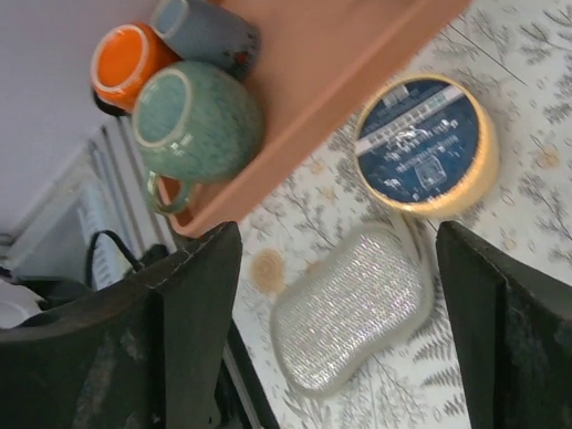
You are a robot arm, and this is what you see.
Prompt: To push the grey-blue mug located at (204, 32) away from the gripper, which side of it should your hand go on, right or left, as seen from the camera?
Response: Right

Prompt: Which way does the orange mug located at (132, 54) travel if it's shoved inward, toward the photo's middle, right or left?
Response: Right

